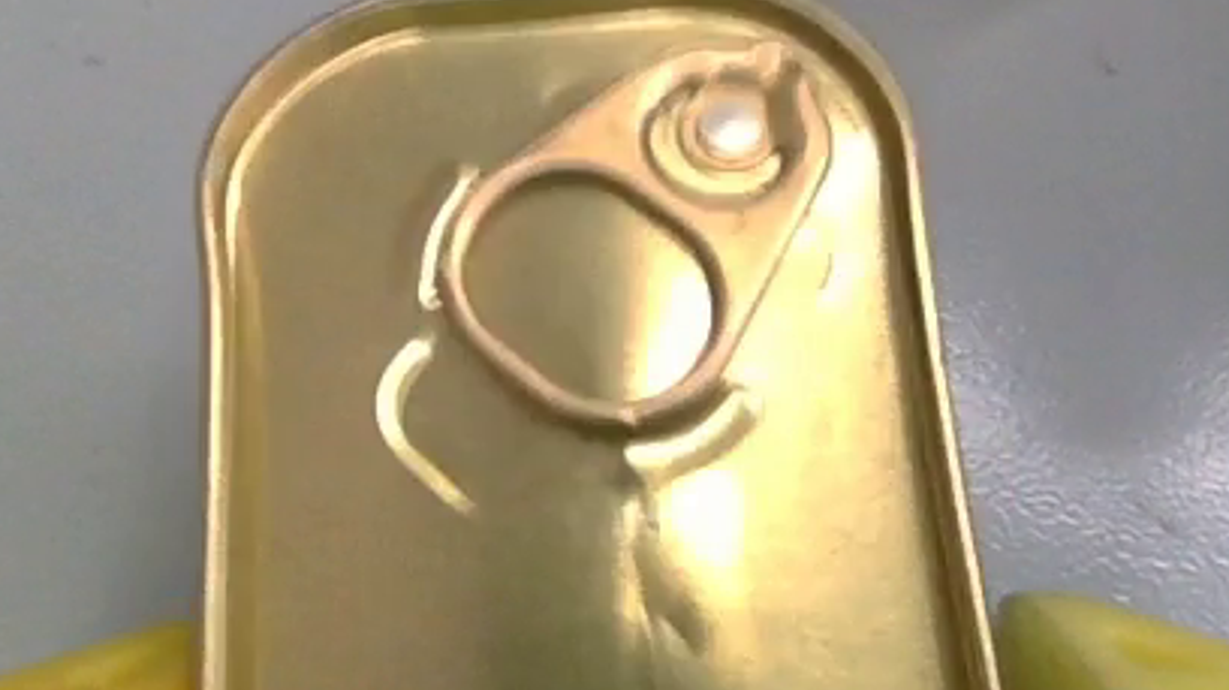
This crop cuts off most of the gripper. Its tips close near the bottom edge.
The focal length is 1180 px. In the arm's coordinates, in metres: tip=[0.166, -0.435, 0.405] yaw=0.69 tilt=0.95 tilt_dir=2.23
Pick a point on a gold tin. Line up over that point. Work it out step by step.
Gold tin: at (594, 628)
Going straight down, the gripper lands at: (632, 660)
Offset right in the picture ≈ -0.003 m
Offset up in the picture ≈ 0.000 m
Picture right, in the arm's axes = (cos(yaw), sin(yaw)) = (cos(0.69), sin(0.69)) = (0.771, 0.637)
Picture up, in the arm's axes = (-sin(yaw), cos(yaw)) = (-0.637, 0.771)
Move = offset right × picture right + offset up × picture up = -0.003 × (0.771, 0.637) + 0.000 × (-0.637, 0.771) = (-0.002, -0.002) m
Goal = tip + move = (0.166, -0.435) + (-0.002, -0.002) = (0.164, -0.437) m
Length of the move = √((-0.002)² + (-0.002)²) = 0.003 m
Lined up before the move (within 0.02 m)? 0.003 < 0.02, so yes
